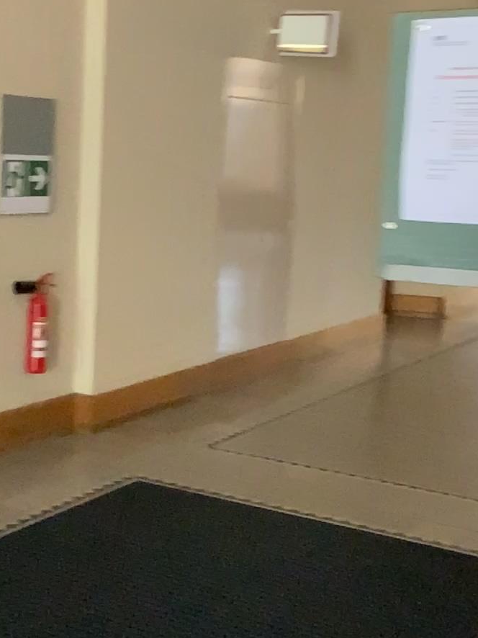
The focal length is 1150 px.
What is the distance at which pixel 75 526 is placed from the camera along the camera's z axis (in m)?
4.79

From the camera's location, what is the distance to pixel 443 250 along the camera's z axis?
1708 millimetres

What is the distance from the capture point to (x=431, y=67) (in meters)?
1.70

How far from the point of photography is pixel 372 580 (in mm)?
4429

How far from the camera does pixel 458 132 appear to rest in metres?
1.68
